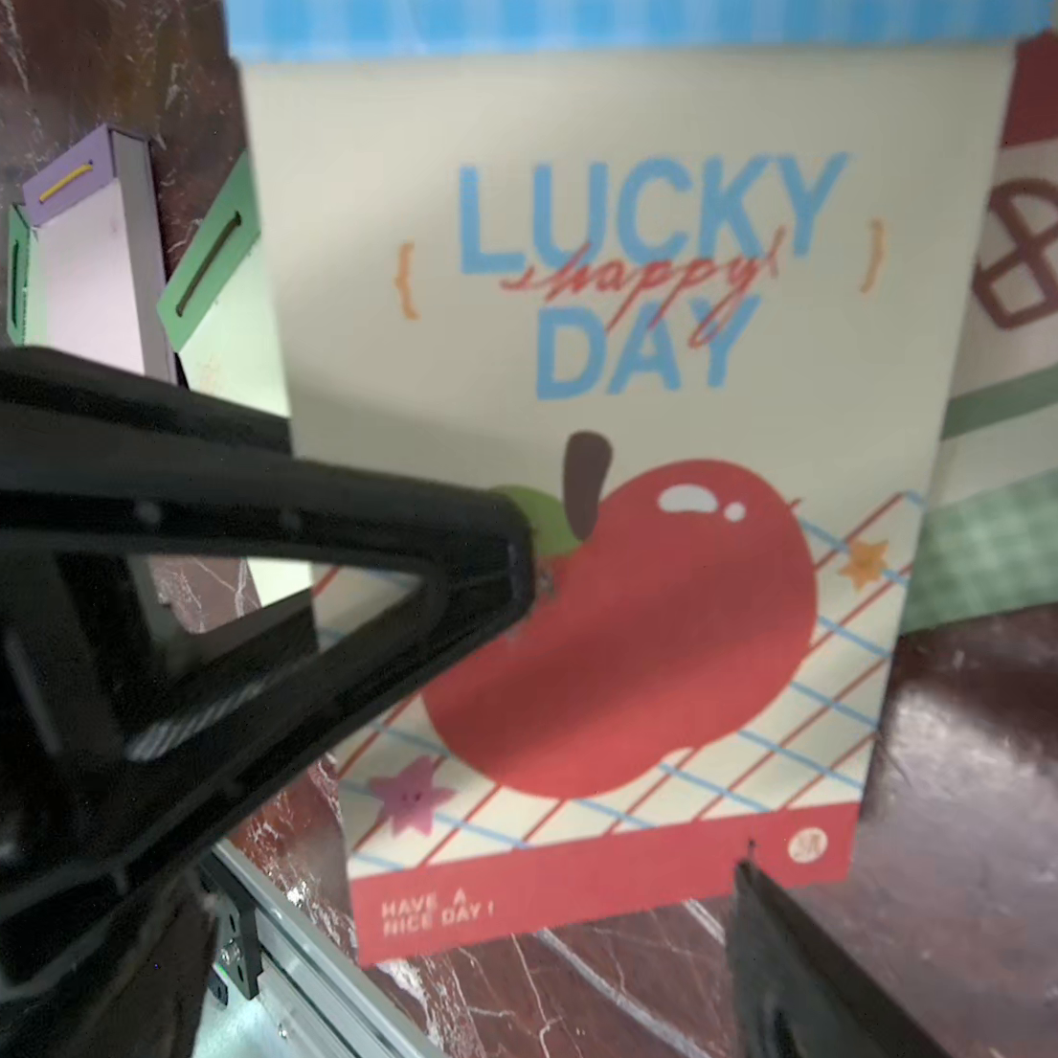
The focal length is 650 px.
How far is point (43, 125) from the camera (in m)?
0.392
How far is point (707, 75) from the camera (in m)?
0.082
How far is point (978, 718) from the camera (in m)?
0.130
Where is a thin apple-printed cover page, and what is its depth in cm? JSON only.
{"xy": [619, 272], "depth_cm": 9.3}
